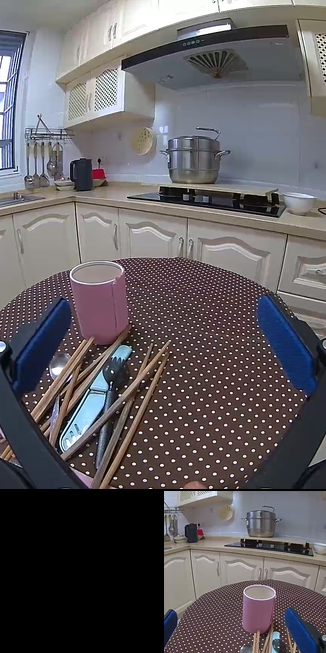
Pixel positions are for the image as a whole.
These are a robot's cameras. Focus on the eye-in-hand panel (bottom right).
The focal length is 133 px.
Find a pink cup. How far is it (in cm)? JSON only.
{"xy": [258, 610], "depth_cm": 29.3}
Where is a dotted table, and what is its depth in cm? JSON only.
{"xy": [212, 622], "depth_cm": 36.5}
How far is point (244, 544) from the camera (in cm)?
117.4
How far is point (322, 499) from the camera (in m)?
0.94
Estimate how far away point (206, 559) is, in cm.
126.0
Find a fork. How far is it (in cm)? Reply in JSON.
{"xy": [276, 644], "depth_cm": 26.7}
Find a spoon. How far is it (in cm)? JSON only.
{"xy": [246, 652], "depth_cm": 25.9}
